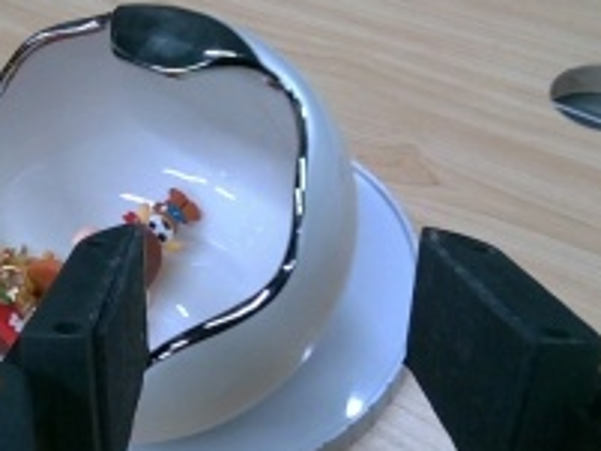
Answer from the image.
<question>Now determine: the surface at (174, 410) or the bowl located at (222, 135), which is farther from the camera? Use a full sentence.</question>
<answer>For the surface at (174, 410) versus the bowl located at (222, 135), the deeper object is the bowl located at (222, 135).</answer>
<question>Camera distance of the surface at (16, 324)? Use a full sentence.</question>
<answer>The surface at (16, 324) appears at a camera distance of 201 millimetres.</answer>
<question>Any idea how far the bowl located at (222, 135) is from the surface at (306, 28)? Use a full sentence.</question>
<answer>The estimated distance from the surface at (306, 28) to the bowl located at (222, 135) is 163 millimetres.</answer>
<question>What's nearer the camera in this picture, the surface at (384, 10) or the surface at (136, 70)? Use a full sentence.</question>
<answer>Between the surface at (384, 10) and the surface at (136, 70), the one that comes first in depth is the surface at (136, 70).</answer>
